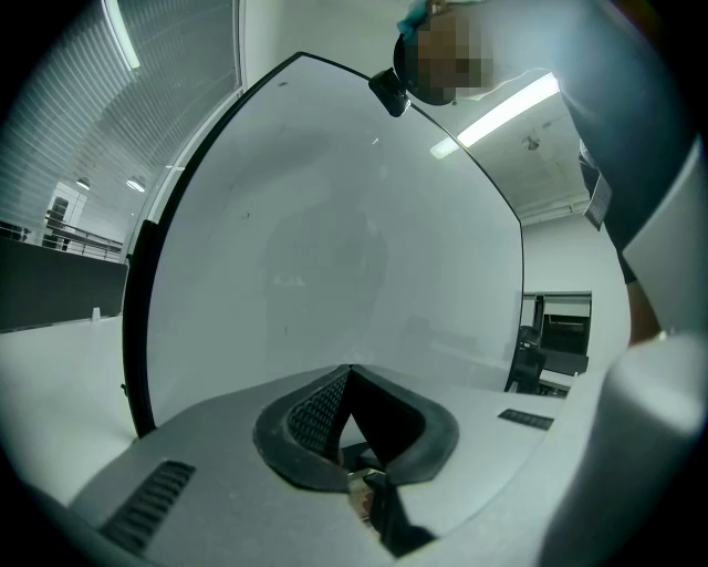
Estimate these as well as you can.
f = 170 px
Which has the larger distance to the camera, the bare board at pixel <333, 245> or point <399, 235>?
Point <399, 235>.
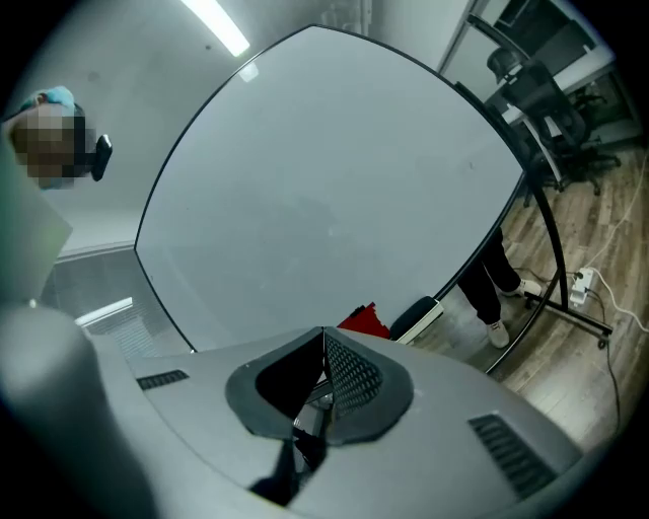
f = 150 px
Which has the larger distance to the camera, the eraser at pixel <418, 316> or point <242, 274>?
Point <242, 274>.
